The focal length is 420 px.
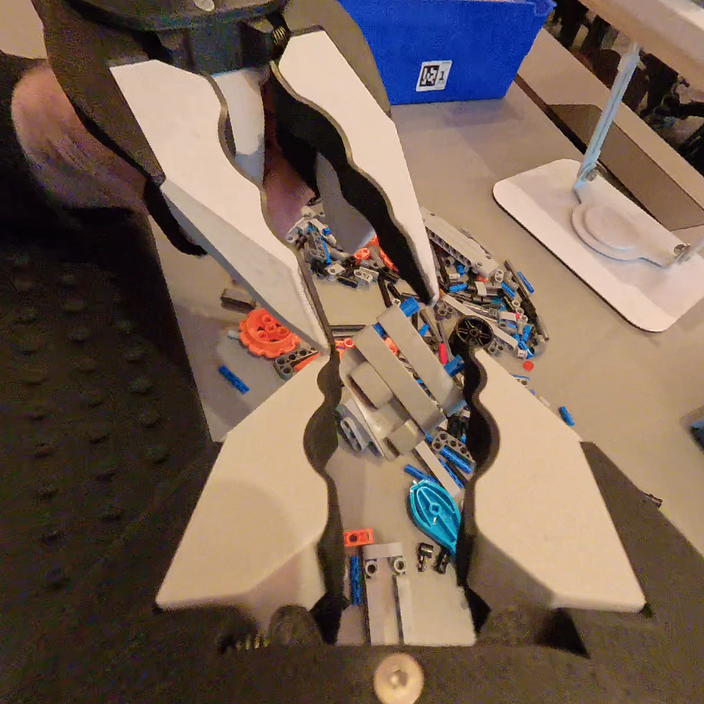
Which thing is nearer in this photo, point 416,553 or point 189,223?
point 189,223

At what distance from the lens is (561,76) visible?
0.645 meters

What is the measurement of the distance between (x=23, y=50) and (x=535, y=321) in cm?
52.2

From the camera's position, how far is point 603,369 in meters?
0.324

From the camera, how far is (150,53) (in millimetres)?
154

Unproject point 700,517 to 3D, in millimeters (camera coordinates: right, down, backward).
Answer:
(247, 118, -255)

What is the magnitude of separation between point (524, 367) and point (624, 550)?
0.888 ft

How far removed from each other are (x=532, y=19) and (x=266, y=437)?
0.599m

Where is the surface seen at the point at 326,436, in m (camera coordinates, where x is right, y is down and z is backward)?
(-0.005, 0.022, -0.103)

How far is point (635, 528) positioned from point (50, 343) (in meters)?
0.291

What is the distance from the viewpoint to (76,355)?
256mm

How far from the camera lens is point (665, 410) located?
307 millimetres

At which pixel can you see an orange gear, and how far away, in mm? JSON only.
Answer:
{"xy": [264, 332], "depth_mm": 292}

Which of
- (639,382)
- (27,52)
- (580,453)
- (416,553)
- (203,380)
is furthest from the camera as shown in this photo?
(27,52)

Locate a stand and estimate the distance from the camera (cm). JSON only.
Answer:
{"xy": [605, 245], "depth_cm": 40.7}

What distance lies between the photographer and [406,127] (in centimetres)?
48.9

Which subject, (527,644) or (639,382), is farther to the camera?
(639,382)

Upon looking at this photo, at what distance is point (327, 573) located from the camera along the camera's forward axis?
0.230 ft

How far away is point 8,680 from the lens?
170mm
